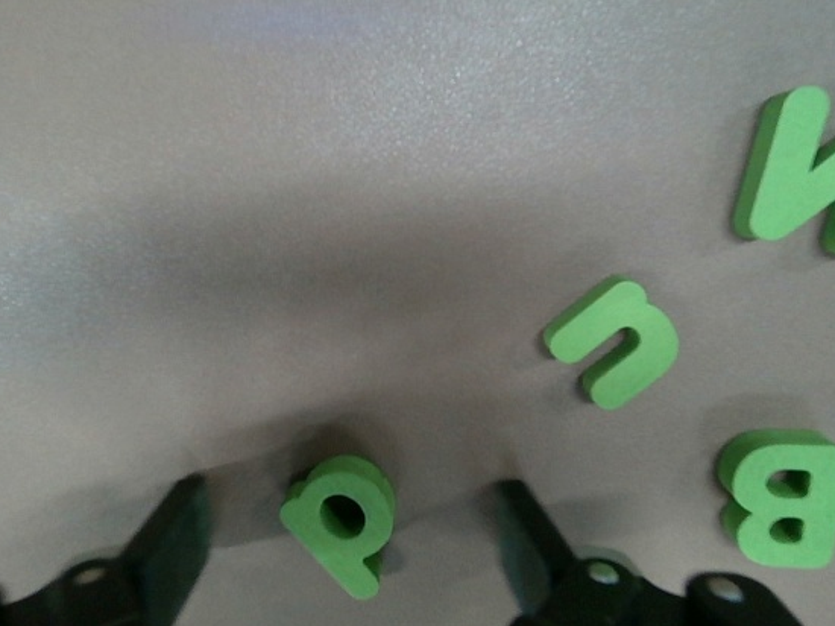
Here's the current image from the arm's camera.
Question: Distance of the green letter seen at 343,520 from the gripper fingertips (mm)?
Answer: 17 millimetres.

